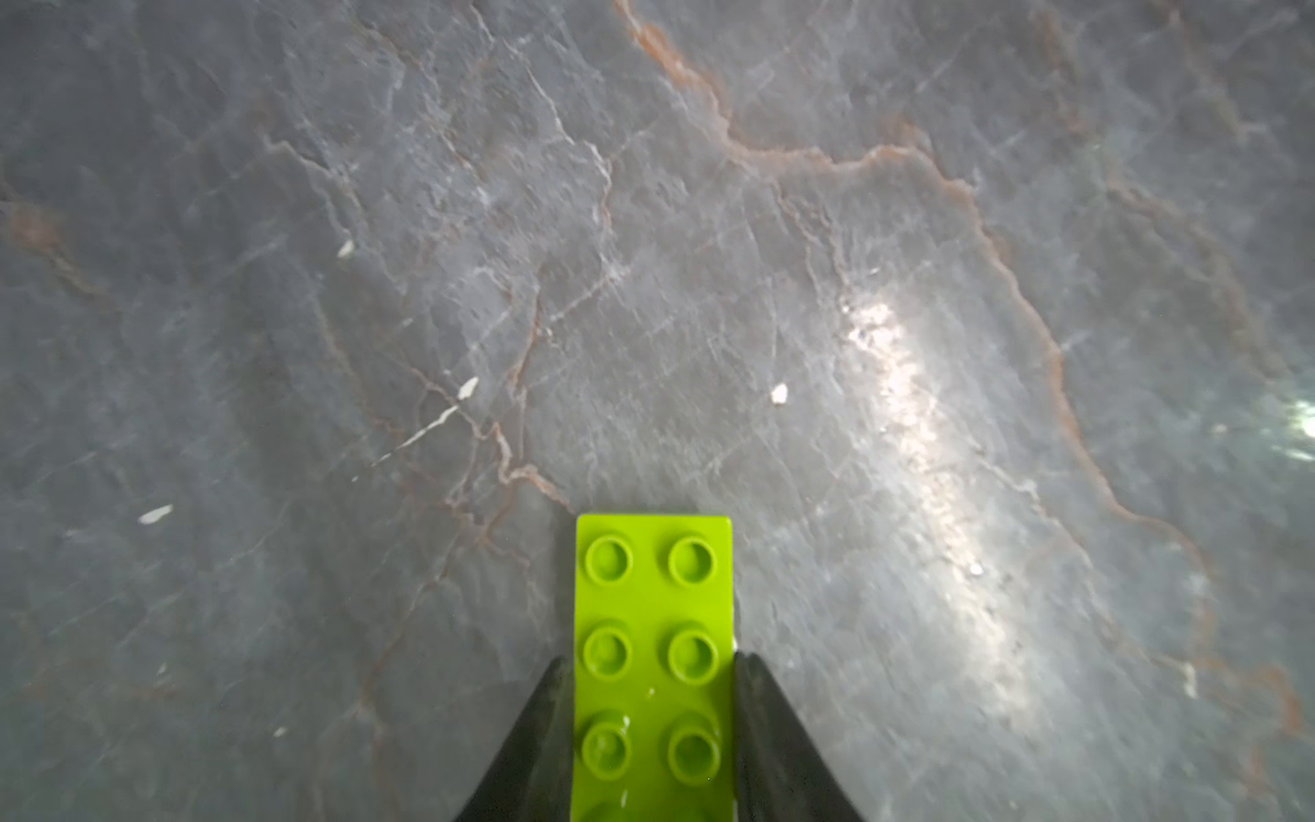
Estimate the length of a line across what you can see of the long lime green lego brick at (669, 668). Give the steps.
Actual size: about 3.0 cm
Opposite edges: (575, 668), (733, 668)
Size in the image = 733 - 575 = 158 px
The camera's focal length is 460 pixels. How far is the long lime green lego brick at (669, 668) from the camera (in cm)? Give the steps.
Distance from the camera = focal length * actual size / size in the image = 460 * 3.0 / 158 = 8.7 cm
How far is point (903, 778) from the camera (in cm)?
10.4
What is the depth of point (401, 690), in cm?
11.3
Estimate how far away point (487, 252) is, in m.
0.118
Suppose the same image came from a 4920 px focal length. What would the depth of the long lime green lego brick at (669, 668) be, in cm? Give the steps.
Distance from the camera = focal length * actual size / size in the image = 4920 * 3.0 / 158 = 93.4 cm
